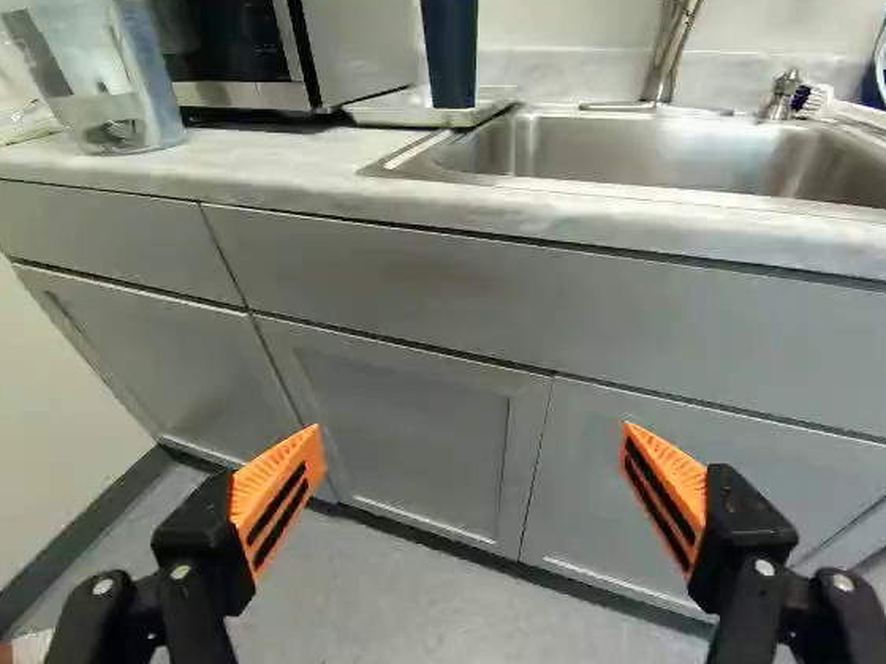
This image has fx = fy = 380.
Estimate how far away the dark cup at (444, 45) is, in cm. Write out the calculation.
Actual size ≈ 7.1 cm
Endpoints: (426, 45), (477, 45)
Size in pixels = 477 - 426 = 51 px
Depth = focal length * actual size / size in pixels = 380 * 7.1 / 51 = 52.9 cm
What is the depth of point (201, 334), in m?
0.635
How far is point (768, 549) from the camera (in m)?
0.106
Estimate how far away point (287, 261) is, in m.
0.495
